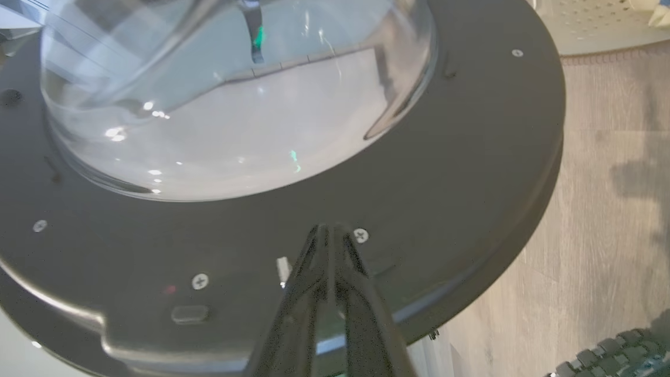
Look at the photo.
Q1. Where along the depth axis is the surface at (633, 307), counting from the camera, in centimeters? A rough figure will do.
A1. Roughly 45 cm.

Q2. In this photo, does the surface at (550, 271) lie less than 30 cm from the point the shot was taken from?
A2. no

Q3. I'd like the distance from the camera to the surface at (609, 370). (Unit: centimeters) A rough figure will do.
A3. About 39 cm.

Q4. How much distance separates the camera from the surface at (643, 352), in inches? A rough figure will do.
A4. 15 in.

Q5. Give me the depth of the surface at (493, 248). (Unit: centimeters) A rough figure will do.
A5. I'd say 11 cm.

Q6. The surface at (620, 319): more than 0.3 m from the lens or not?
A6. yes

